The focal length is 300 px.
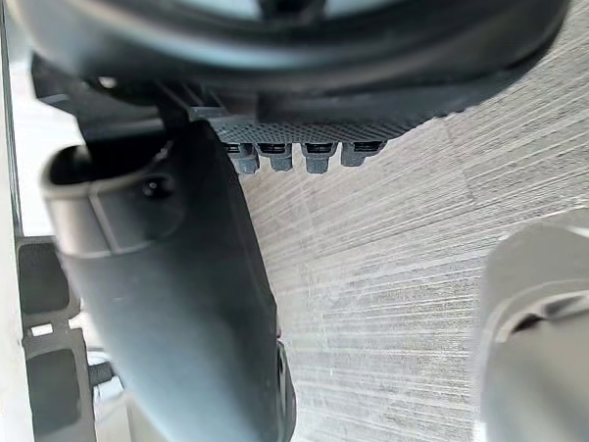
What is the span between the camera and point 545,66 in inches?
18.29

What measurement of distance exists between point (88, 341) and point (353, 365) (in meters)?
0.898

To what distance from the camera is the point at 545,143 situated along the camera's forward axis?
480 millimetres

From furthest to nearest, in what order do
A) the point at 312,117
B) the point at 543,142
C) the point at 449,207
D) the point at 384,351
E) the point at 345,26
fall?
the point at 384,351, the point at 449,207, the point at 543,142, the point at 312,117, the point at 345,26

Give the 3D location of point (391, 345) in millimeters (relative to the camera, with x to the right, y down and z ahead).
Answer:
(241, 310, 731)

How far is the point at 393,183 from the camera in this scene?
69.2cm

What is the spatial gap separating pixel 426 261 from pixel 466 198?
0.158m

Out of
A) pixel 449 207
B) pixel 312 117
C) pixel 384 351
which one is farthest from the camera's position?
pixel 384 351

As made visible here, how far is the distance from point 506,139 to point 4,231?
1184 millimetres

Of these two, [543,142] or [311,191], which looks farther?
[311,191]

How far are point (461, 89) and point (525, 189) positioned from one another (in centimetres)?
58.1

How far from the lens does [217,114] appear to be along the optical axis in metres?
0.066

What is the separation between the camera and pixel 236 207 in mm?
61

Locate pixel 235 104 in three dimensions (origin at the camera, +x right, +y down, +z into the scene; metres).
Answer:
(-0.012, -0.024, 0.061)

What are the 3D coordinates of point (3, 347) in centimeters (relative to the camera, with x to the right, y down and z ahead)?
(-70.8, 30.8, 70.8)

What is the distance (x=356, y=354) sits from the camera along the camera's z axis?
0.818m

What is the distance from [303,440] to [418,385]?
57.8cm

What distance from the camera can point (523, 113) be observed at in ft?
1.624

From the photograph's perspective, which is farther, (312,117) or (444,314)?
(444,314)

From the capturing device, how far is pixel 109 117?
5.2 cm

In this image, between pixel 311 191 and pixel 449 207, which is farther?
pixel 311 191

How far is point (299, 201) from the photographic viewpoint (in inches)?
37.17

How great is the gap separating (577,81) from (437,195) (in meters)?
0.273
